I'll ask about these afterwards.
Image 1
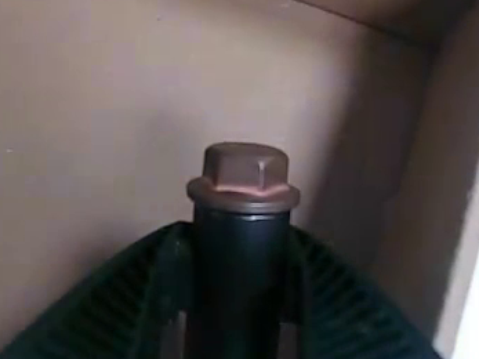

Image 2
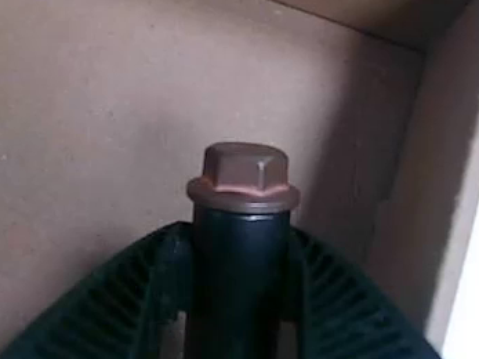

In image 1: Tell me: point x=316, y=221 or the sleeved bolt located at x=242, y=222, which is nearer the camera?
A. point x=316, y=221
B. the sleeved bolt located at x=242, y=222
B
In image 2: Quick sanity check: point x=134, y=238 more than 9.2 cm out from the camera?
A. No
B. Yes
B
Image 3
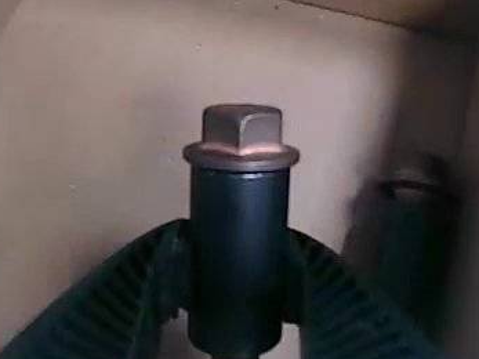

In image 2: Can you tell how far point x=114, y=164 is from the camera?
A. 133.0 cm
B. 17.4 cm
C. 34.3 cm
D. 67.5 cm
B
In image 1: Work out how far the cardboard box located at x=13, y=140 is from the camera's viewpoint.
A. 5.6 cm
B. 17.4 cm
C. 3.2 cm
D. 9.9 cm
B
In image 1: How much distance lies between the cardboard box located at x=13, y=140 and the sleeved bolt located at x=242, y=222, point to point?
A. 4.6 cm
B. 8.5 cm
B
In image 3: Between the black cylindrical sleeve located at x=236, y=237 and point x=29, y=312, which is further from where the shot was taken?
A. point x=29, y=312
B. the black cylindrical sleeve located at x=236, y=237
A
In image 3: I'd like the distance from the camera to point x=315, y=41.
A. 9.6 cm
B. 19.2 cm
B
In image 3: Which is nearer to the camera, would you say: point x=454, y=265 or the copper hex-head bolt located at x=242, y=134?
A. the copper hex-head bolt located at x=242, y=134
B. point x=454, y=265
A
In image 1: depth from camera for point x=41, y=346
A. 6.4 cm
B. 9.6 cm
B
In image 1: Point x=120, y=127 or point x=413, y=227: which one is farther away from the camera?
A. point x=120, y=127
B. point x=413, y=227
A
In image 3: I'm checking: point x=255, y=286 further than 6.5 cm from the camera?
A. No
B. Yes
B
